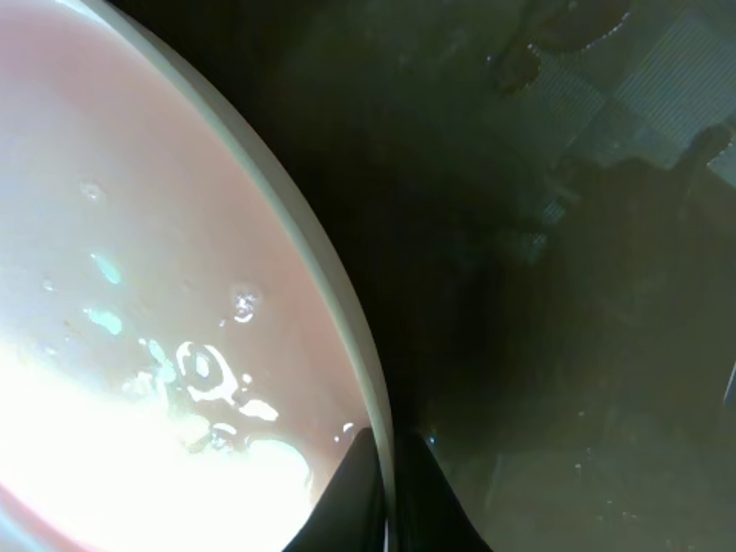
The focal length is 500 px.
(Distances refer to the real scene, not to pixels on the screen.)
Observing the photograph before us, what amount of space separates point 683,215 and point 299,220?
5.8 centimetres

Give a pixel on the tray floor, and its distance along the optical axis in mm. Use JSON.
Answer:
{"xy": [640, 308], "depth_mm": 73}

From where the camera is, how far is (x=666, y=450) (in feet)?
0.261

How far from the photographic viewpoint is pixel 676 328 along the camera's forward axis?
72 mm

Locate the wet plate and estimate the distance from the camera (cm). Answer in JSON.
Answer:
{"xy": [89, 276], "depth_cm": 11.1}

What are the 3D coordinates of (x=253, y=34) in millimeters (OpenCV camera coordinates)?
(-18, -38, 80)

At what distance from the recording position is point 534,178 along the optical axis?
0.072 metres

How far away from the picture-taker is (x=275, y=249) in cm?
9.0

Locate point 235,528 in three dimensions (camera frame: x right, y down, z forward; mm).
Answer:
(-32, 62, 123)

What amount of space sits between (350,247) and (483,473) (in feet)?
0.164

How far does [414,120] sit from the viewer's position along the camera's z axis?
75 mm

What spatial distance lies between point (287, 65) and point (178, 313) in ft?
0.182

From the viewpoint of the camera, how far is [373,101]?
0.251ft

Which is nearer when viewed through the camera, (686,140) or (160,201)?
(686,140)

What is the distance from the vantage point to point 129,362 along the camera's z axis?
4.66 inches

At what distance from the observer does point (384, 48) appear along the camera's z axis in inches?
2.87

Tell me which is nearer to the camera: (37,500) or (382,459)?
(382,459)

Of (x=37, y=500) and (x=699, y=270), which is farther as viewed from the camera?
(x=37, y=500)

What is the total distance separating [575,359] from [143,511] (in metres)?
0.119
